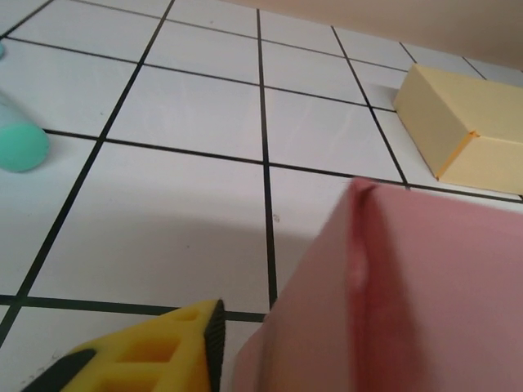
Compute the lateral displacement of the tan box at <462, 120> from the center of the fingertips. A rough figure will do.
right: 0.14 meters

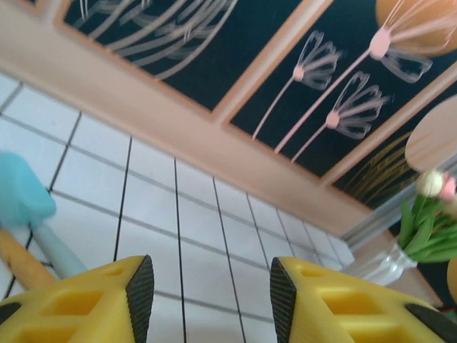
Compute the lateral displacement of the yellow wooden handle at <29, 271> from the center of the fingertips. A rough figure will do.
left: 0.17 meters

